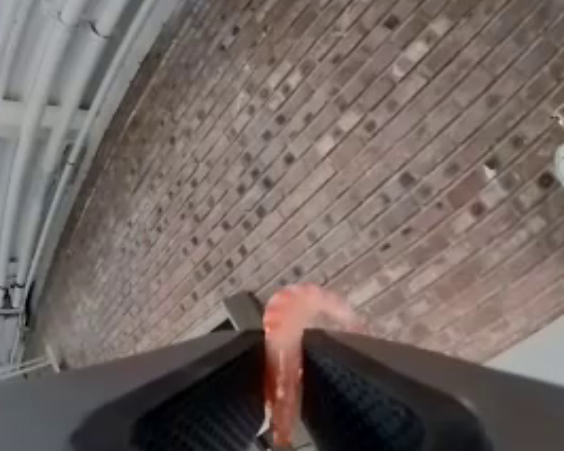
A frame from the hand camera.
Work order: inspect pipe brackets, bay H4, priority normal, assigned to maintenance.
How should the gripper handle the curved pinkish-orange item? Hold it with light, steady pressure so it isn't crushed or dropped.
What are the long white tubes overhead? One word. Pipes
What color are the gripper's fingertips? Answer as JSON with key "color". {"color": "black"}
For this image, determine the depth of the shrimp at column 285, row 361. It's roughly 11.0 centimetres from the lens.
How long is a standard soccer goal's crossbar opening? About 7.32 meters (24 feet)
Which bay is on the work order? Bay H4
